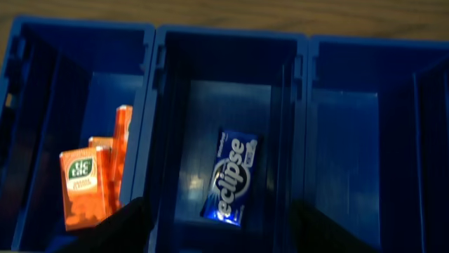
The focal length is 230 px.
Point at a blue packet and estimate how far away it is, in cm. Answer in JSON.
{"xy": [223, 208], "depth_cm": 18.2}
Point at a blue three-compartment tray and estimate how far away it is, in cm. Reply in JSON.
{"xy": [340, 98], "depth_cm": 21.8}
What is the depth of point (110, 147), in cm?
19.4
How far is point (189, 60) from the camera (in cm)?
18.6
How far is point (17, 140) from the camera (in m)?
0.15
